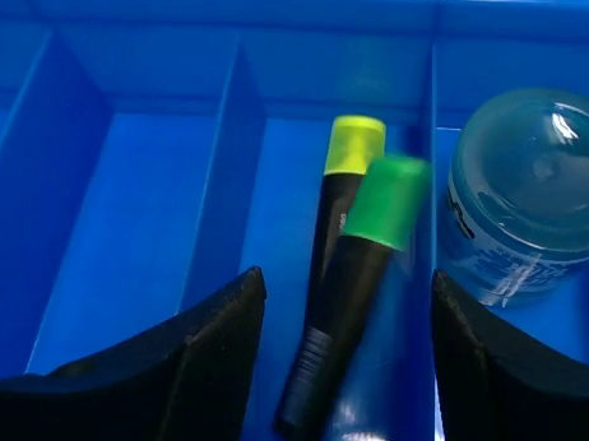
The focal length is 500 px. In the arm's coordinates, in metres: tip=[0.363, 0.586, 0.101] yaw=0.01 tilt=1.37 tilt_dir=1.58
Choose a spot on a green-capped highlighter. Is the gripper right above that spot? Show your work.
Green-capped highlighter: pixel (393, 191)
Spot straight below the gripper: (348, 325)
Offset right in the picture ≈ 0.016 m
Offset up in the picture ≈ 0.046 m
Picture right, in the arm's axes = (cos(yaw), sin(yaw)) = (cos(0.01), sin(0.01)) = (1.000, 0.010)
Picture up, in the arm's axes = (-sin(yaw), cos(yaw)) = (-0.010, 1.000)
Move = offset right × picture right + offset up × picture up = 0.016 × (1.000, 0.010) + 0.046 × (-0.010, 1.000) = (0.016, 0.046) m
Target = tip + move = (0.363, 0.586) + (0.016, 0.046) = (0.379, 0.632) m
Length of the move = √(0.016² + 0.046²) = 0.049 m
Lined up (within 0.02 m)? 0.049 ≥ 0.02, so no
